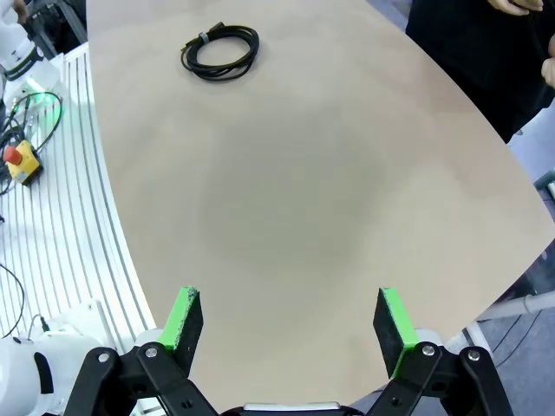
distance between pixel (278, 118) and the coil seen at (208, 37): 23.6 cm.
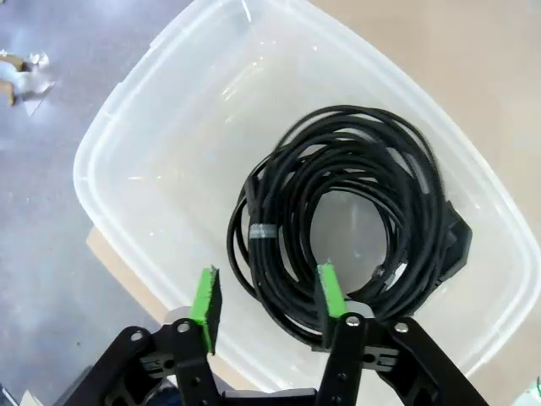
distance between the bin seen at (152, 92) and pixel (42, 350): 220.7 cm.
